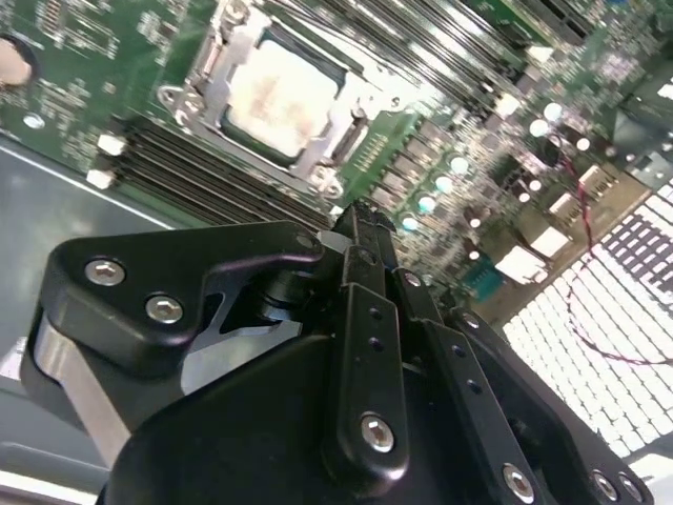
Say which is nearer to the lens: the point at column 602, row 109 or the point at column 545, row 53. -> I'd say the point at column 545, row 53.
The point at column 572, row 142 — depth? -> It's 8.3 in away.
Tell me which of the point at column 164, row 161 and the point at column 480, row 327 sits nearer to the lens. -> The point at column 480, row 327 is closest.
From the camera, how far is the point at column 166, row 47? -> Around 7.4 in.
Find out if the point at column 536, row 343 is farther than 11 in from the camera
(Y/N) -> N
